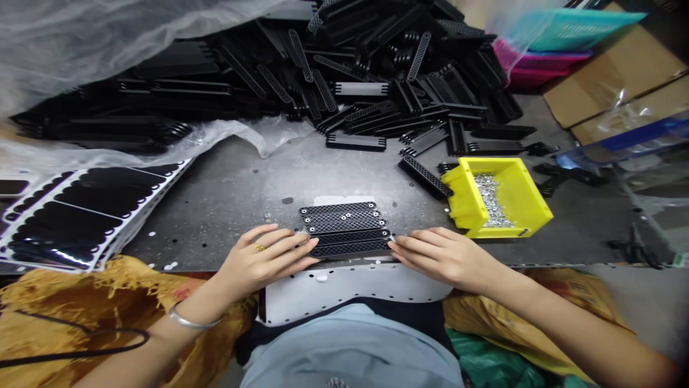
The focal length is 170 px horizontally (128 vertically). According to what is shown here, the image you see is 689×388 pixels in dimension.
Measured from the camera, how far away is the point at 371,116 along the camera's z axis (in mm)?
385

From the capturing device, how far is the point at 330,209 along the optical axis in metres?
0.292

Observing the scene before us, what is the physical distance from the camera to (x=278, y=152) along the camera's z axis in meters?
0.373

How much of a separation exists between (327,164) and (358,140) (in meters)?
0.097

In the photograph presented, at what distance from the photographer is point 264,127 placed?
387 millimetres

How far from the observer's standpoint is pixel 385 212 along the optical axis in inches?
13.05

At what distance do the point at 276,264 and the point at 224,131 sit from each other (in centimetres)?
29.6

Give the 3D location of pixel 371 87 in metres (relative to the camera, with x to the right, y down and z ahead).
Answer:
(0.077, -0.331, 0.398)

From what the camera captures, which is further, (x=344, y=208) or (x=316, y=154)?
(x=316, y=154)

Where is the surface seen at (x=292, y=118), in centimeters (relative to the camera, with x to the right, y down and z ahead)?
(-10.6, -23.5, 39.7)

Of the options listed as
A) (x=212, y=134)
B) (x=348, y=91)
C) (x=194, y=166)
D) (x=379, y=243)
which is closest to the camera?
(x=379, y=243)

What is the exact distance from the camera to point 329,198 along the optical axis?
1.099 ft

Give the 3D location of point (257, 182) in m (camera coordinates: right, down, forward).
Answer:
(-0.160, -0.034, 0.341)

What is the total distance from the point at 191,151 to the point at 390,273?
0.434m

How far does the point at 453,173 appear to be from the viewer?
0.327 metres

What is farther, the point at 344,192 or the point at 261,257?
the point at 344,192

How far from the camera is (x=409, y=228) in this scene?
12.70 inches

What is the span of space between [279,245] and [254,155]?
266 mm

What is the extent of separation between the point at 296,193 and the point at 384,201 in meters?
0.176

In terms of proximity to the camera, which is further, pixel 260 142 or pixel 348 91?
pixel 348 91

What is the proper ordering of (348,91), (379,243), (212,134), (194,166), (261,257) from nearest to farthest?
1. (261,257)
2. (379,243)
3. (212,134)
4. (194,166)
5. (348,91)

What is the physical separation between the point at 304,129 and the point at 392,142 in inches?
8.28

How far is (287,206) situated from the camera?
326mm
